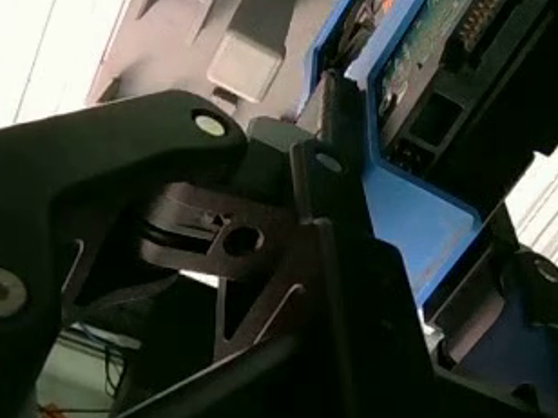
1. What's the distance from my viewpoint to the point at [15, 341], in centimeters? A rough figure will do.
About 7 cm
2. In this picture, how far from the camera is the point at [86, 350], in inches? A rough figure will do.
About 60 in
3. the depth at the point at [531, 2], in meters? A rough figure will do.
About 0.12 m
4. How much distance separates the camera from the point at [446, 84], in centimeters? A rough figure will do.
About 13 cm
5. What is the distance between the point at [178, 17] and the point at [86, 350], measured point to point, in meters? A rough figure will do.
About 1.18 m
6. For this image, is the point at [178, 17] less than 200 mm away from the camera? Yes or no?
No
